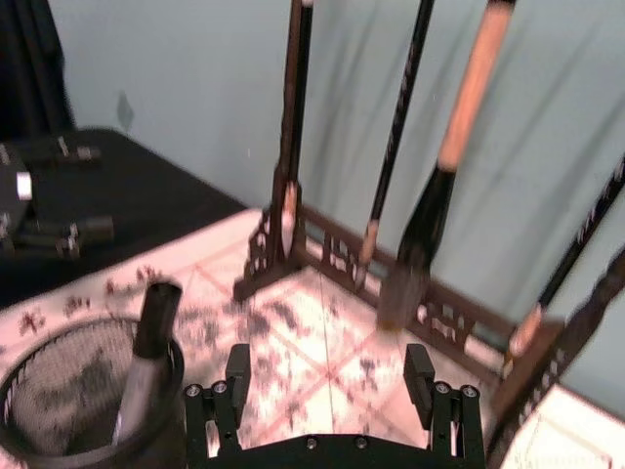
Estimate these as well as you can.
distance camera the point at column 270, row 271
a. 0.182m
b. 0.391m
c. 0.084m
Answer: b. 0.391m
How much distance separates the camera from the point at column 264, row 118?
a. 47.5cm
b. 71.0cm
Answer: a. 47.5cm
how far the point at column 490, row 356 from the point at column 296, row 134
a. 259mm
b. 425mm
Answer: a. 259mm
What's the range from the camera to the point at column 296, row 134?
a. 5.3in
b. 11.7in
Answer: b. 11.7in
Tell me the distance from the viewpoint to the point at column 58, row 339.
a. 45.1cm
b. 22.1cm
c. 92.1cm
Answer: b. 22.1cm
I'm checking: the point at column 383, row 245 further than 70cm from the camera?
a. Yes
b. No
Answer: b. No
